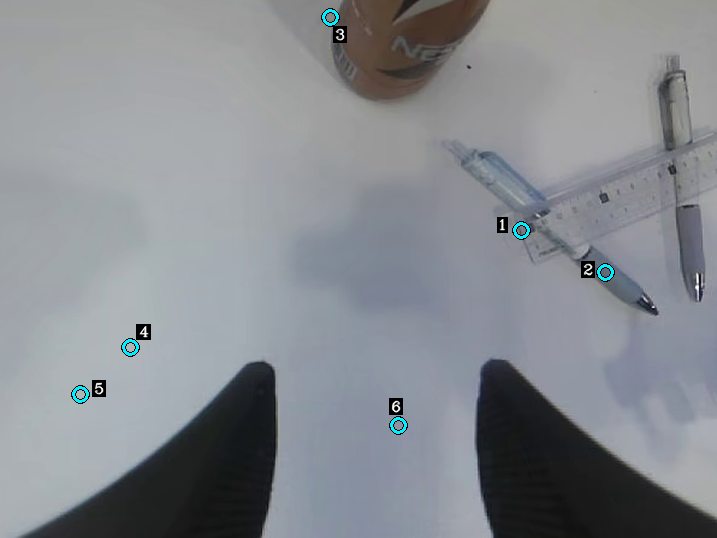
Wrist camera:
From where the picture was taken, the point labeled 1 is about 31.8 centimeters away.
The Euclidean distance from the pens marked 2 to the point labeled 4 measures 24.7 centimeters.
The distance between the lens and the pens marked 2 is 32.5 centimeters.
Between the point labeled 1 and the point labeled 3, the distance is 15.3 centimeters.
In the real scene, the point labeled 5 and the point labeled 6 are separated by 14.7 centimeters, point to point.
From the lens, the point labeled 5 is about 26.5 centimeters away.
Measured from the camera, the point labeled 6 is 29.6 centimeters away.
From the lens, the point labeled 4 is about 27.2 centimeters away.
